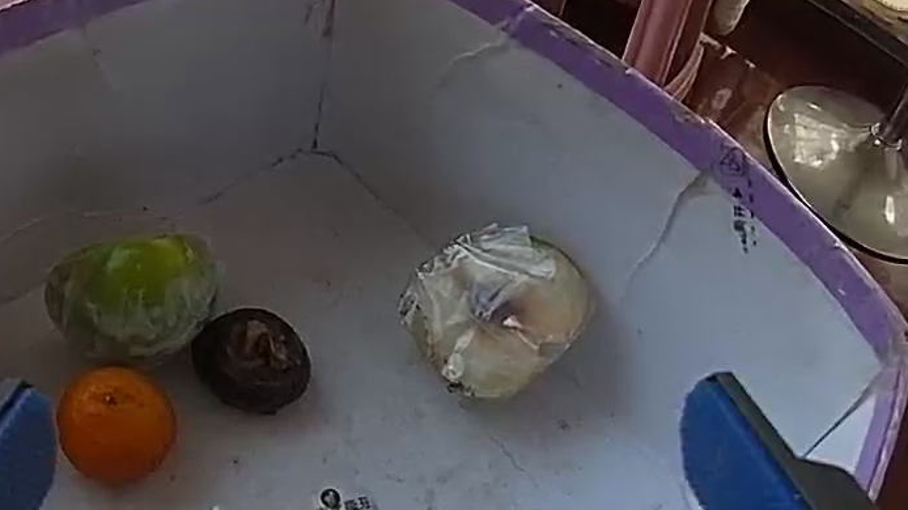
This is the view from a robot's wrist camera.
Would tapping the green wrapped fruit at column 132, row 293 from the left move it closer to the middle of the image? Yes.
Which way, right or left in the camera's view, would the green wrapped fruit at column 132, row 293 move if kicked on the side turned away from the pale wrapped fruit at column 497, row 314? Right.
